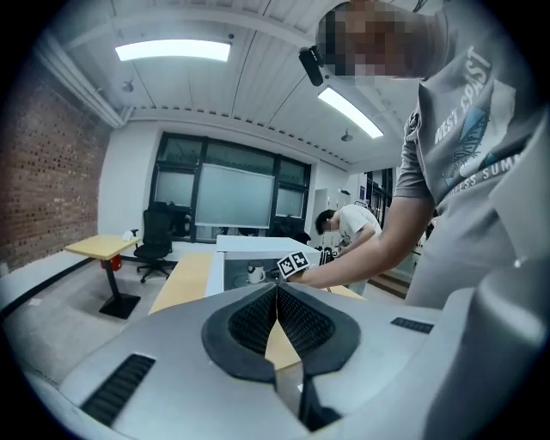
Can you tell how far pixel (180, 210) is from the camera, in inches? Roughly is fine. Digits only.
92

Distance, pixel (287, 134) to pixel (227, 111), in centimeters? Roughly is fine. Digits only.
137

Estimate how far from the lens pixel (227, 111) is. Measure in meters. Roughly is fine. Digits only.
1.92

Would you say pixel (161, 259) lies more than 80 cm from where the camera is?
yes

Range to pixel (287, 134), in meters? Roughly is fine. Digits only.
2.63

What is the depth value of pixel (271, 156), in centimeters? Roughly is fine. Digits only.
307

